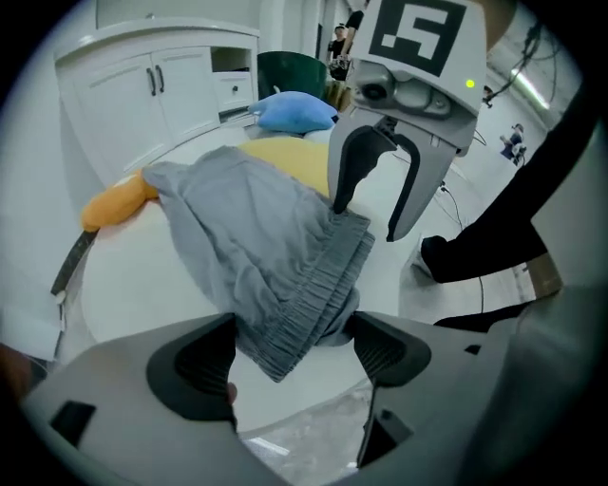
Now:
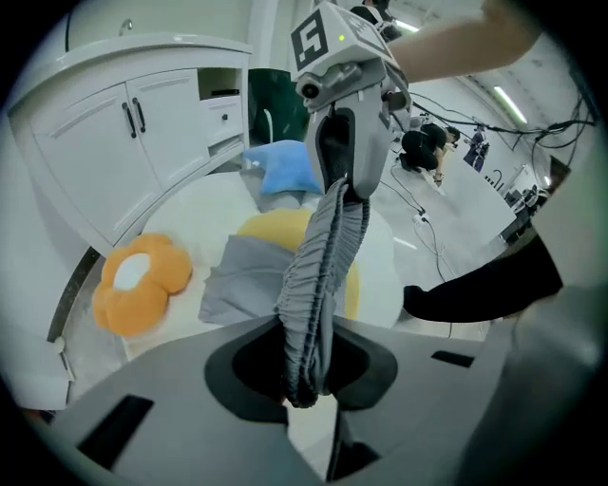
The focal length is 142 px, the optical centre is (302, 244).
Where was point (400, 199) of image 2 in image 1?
hidden
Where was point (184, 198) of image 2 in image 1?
[191, 146]
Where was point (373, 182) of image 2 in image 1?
moved
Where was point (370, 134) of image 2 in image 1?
moved
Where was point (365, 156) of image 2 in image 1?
moved
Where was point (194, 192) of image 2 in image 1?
[200, 141]
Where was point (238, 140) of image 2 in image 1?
[249, 112]
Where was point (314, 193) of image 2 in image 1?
[312, 130]
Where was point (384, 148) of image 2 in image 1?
moved
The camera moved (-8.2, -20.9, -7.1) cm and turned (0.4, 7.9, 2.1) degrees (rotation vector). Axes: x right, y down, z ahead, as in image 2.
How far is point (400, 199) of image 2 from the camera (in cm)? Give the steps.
Match in image 1: hidden, so can't triangulate
Depth ≈ 104.3 cm
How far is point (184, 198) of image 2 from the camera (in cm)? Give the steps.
Match in image 1: (191, 146)
Lens distortion: too large to triangulate
Depth ≈ 43.3 cm
